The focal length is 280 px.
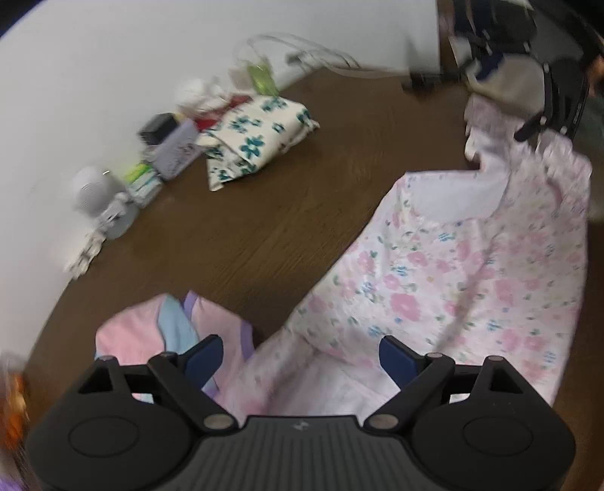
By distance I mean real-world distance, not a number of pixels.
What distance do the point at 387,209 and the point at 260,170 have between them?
7.66 inches

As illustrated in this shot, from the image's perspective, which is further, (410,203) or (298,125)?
(298,125)

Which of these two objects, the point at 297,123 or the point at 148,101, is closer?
the point at 297,123

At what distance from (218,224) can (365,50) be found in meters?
0.676

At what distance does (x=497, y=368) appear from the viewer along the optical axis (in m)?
0.071

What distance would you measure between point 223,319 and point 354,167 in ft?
0.736

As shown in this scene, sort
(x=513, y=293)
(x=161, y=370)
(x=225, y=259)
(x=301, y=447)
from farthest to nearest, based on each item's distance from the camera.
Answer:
(x=225, y=259)
(x=513, y=293)
(x=161, y=370)
(x=301, y=447)

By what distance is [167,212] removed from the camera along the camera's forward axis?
1.314ft

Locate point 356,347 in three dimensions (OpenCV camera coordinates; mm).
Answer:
(45, 65, 207)

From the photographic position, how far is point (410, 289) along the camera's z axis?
8.50 inches

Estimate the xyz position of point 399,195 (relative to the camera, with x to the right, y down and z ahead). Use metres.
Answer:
(0.098, -0.067, 0.253)

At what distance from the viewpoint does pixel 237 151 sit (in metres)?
0.334

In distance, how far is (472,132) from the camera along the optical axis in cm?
26.4

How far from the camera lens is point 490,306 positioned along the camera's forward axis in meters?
0.182

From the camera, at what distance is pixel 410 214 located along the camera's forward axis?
24.5 centimetres

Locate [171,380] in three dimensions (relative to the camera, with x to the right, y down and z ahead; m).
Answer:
(-0.039, 0.035, 0.072)

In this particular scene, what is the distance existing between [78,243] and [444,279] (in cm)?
56.7

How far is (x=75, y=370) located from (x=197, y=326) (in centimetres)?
29.3

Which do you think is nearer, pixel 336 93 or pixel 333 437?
pixel 333 437

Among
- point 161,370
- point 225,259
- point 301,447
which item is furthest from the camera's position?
point 225,259

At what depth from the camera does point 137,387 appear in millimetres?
78

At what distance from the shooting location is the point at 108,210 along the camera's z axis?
0.392 m

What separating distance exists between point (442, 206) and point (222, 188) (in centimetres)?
28.8
